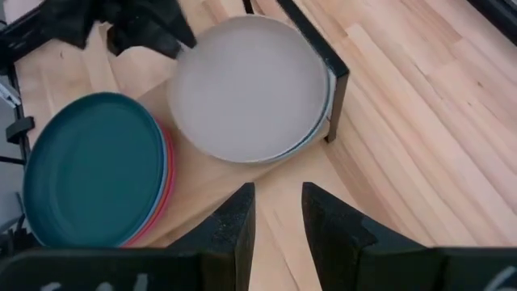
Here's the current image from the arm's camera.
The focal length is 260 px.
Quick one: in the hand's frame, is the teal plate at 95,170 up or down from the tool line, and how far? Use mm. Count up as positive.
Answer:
-94
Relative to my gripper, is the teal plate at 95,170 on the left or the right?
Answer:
left
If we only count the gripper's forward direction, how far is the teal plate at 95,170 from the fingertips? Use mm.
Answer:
215
